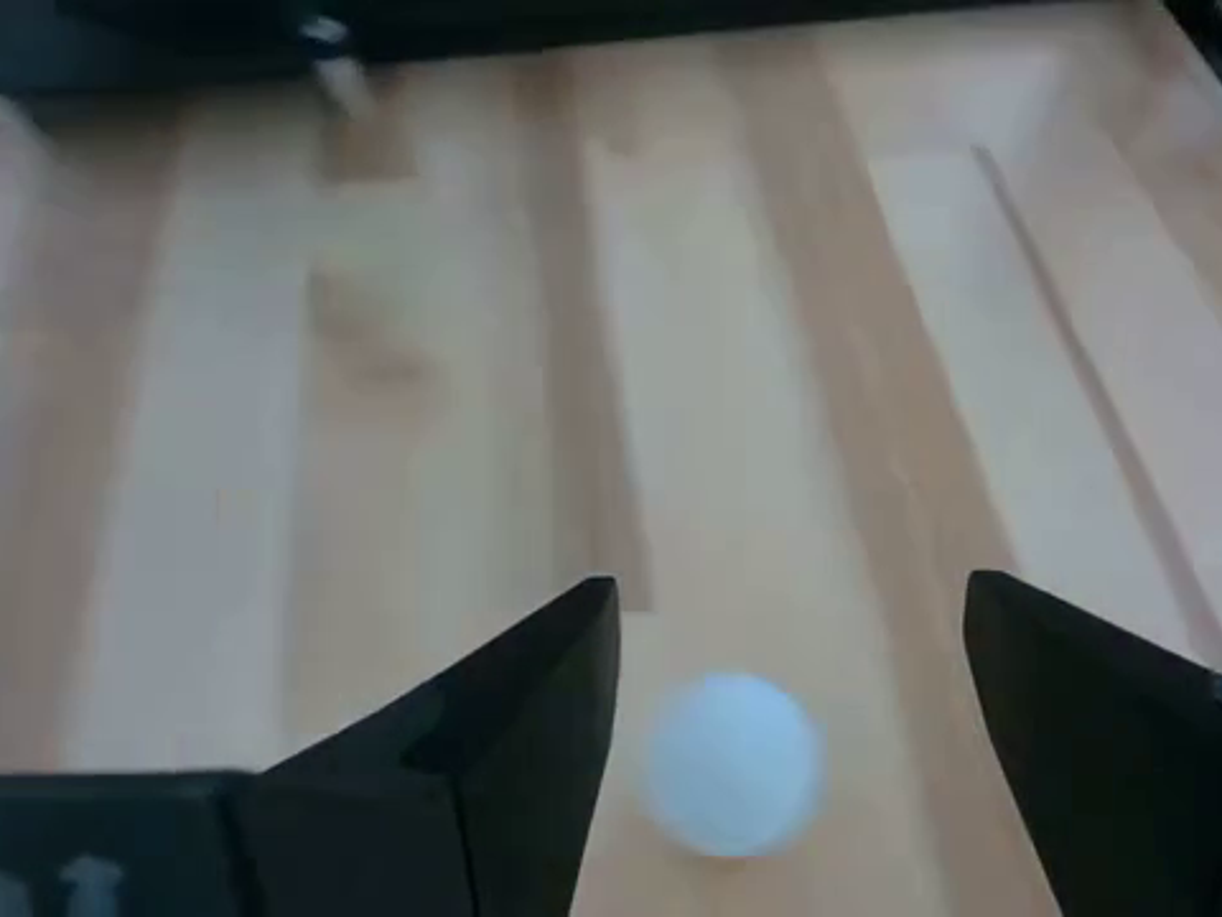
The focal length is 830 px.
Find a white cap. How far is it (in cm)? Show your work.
Pixel: (734, 760)
Edge pixels: (733, 673), (733, 857)
Apparent size = 857 - 673 = 184 px
Actual size ≈ 2.6 cm
Distance from the camera = focal length × actual size / apparent size = 830 × 2.6 / 184 = 11.7 cm
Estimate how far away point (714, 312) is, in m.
0.25
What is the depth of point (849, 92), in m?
0.30
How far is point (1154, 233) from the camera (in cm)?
26.4
